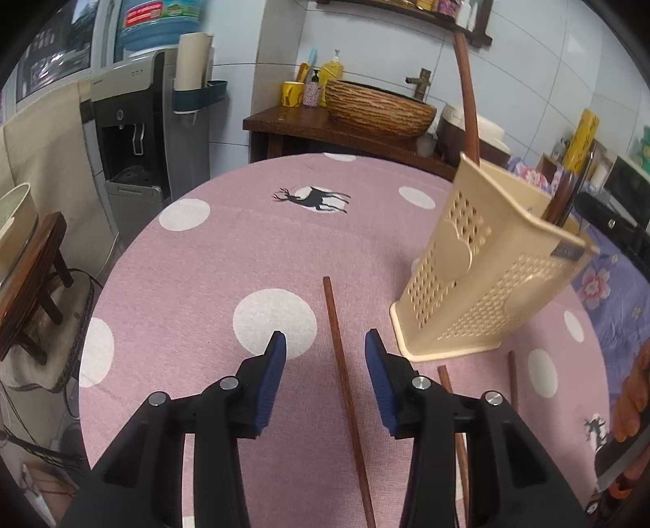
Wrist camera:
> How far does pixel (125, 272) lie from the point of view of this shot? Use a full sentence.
The camera is separated from pixel (125, 272) by 20.1 centimeters.
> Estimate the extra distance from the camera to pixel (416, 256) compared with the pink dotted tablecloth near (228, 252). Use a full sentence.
The camera's distance to pixel (416, 256) is greater than its distance to the pink dotted tablecloth near (228, 252) by 4.8 centimeters.
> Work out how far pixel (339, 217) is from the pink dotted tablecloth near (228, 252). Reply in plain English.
Straight-line distance, pixel (339, 217) to the pink dotted tablecloth near (228, 252): 15.0 centimeters.
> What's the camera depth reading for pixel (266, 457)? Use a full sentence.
The distance between the lens and pixel (266, 457) is 12.9 centimeters.
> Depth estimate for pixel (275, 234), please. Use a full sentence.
From the lens, pixel (275, 234) is about 27.7 centimeters away.
